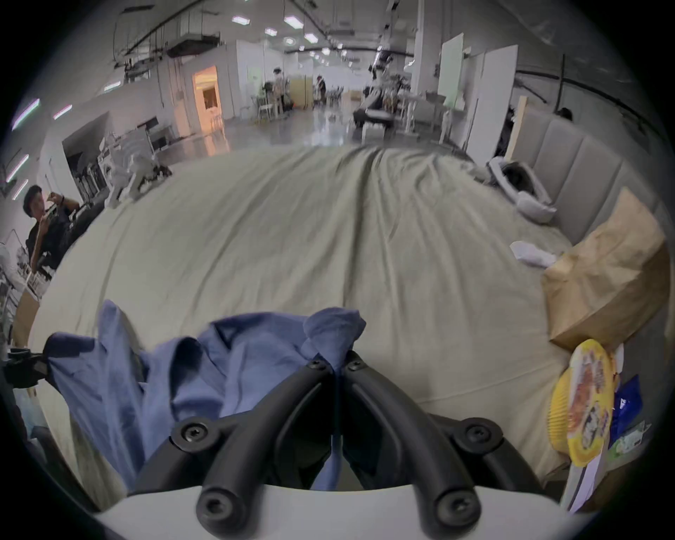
Which of point (508, 200) or point (203, 163) is the shorter distance from the camera?
A: point (508, 200)
B: point (203, 163)
=> A: point (508, 200)
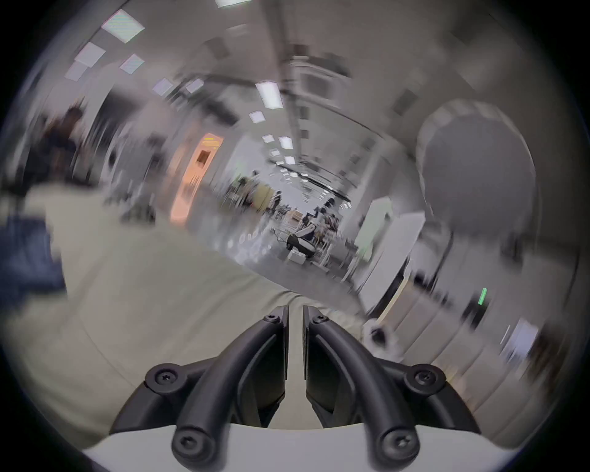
Which of point (408, 129) or point (357, 229) is the shorter distance from the camera?
A: point (357, 229)
B: point (408, 129)
=> B: point (408, 129)
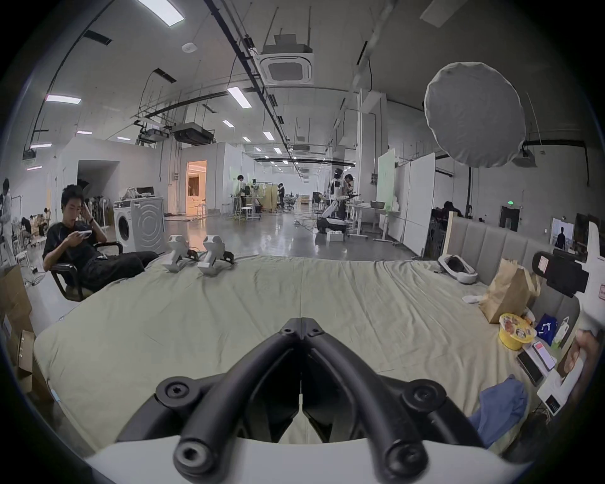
Which of point (358, 370) or point (365, 152) is the shorter distance from the camera?
A: point (365, 152)
B: point (358, 370)
=> B: point (358, 370)
